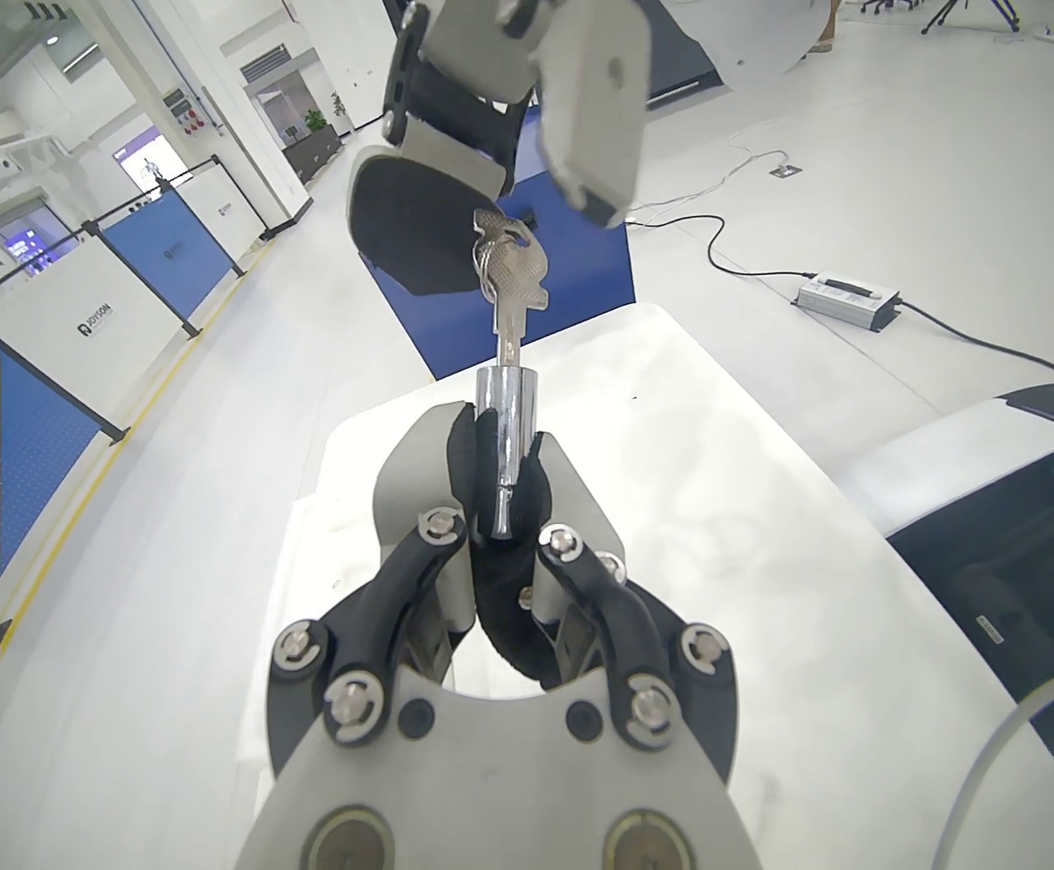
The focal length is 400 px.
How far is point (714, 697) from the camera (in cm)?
6.5
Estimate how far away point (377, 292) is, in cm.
270.5
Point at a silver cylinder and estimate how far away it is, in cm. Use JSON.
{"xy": [503, 388], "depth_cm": 12.0}
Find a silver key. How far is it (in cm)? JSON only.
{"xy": [517, 294], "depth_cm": 12.9}
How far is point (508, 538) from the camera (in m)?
0.11
